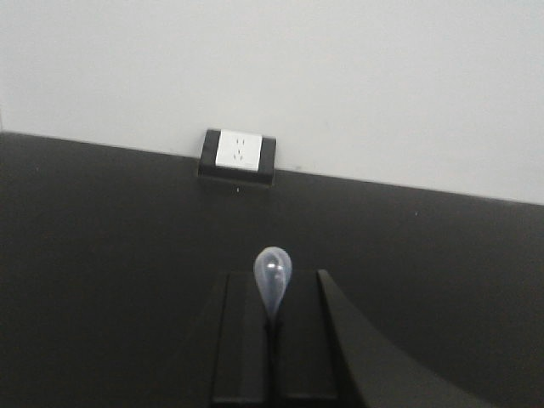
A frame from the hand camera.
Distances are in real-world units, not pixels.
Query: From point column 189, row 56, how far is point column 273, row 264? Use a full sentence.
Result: The estimated distance from point column 273, row 264 to point column 189, row 56 is 76.3 centimeters.
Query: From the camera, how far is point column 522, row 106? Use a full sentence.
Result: The distance from the camera to point column 522, row 106 is 84.6 centimeters.
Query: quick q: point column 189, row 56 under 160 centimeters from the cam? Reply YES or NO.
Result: YES.
